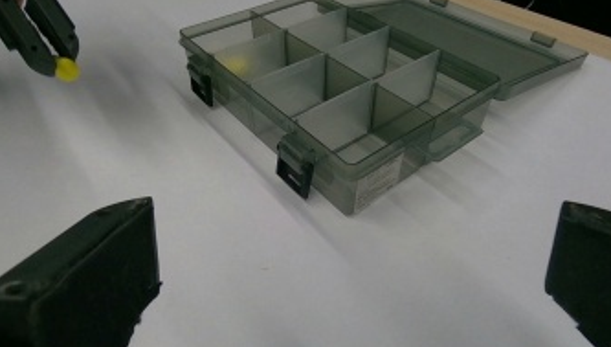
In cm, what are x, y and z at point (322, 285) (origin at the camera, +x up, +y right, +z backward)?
(-5.5, 0.8, -19.5)

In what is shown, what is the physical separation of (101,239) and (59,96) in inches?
12.45

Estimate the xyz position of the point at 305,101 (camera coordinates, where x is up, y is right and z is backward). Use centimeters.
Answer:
(5.1, 0.0, -28.6)

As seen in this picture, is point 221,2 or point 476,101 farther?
point 221,2

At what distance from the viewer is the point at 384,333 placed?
17.7 centimetres

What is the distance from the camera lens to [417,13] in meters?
0.410

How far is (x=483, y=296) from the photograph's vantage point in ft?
0.614

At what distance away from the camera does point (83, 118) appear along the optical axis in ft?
0.997

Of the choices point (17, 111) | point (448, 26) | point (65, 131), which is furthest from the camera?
point (448, 26)

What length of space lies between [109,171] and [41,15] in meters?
0.096

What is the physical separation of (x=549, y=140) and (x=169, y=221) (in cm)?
25.1

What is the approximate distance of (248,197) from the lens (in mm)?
239

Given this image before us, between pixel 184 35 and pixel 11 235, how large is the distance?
6.79 inches

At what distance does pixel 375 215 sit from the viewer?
226mm

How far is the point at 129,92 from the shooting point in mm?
326

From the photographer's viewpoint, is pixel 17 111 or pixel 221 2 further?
pixel 221 2

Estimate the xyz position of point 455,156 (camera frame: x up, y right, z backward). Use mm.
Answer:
(11, 99, -259)

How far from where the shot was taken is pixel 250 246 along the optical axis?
213 mm

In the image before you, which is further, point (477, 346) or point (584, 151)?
point (584, 151)

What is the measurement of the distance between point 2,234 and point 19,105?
14.2 cm

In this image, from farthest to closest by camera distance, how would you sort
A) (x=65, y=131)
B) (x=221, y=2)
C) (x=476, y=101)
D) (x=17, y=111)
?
1. (x=221, y=2)
2. (x=17, y=111)
3. (x=65, y=131)
4. (x=476, y=101)

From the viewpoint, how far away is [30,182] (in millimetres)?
255

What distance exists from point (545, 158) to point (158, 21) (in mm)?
386
